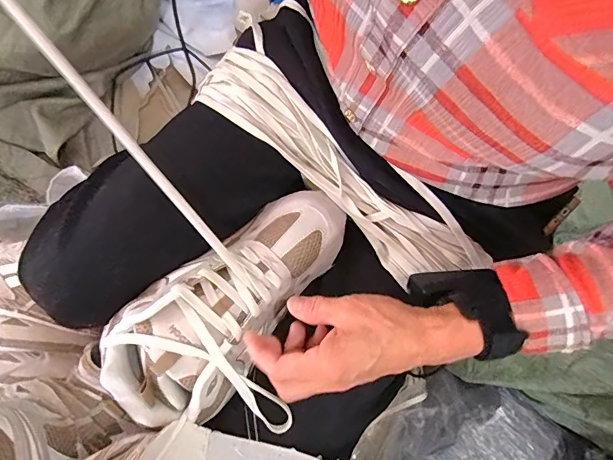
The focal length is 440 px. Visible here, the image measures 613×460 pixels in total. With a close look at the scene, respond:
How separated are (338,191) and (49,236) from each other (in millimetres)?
248

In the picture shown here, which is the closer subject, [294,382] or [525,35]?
[525,35]

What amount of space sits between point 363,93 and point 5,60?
55.7 cm

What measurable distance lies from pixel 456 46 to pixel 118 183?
0.964 ft

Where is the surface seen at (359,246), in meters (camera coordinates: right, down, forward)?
(0.051, 0.016, 0.415)

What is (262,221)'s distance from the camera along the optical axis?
40.5cm

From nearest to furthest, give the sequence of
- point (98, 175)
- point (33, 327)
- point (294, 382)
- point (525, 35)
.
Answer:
point (525, 35)
point (294, 382)
point (98, 175)
point (33, 327)

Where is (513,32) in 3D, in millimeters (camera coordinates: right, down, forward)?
(85, -81, 178)

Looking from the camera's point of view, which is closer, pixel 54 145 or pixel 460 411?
pixel 460 411

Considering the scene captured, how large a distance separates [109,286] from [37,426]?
0.12 metres

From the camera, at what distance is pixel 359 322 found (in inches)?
11.89

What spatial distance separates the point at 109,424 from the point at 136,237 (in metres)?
0.18

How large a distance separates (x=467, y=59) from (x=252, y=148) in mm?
249

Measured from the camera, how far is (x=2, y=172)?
2.364ft

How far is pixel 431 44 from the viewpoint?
0.20 meters

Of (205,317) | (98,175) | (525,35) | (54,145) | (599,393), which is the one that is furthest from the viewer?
(54,145)

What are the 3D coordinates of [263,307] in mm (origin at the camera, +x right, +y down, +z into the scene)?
(-36, 64, 362)

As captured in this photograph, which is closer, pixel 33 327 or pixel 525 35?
pixel 525 35

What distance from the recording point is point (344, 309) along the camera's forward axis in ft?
1.02

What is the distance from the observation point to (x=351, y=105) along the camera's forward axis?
329 millimetres

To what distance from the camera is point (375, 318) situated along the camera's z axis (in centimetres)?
30.2

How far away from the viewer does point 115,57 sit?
2.342ft

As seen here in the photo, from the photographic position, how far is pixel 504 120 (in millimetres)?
201
